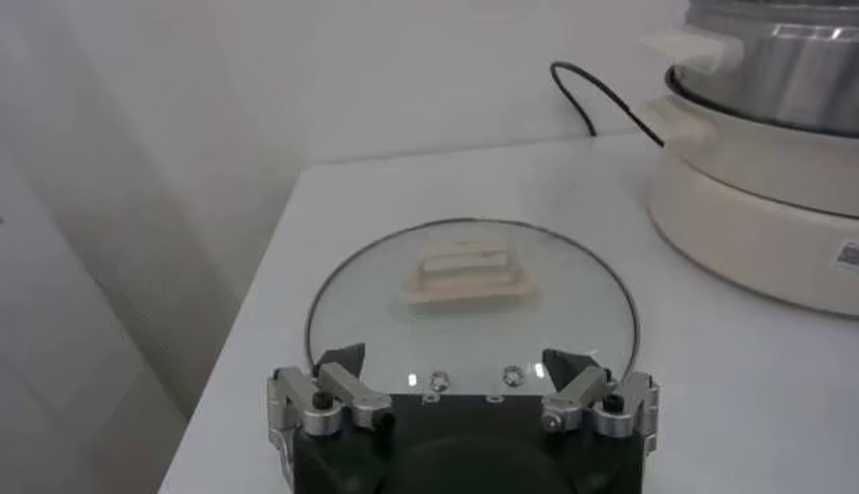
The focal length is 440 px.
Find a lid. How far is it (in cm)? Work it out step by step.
Location: (461, 295)
Opposite edges: (312, 306), (632, 306)
Span in pixels = 632 - 312 = 320 px
Physical span: about 28.5 cm
Distance = focal length * physical span / span in pixels = 440 * 28.5 / 320 = 39.2 cm
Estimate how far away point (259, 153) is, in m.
0.661
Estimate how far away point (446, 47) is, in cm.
60.3
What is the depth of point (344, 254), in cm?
48.1
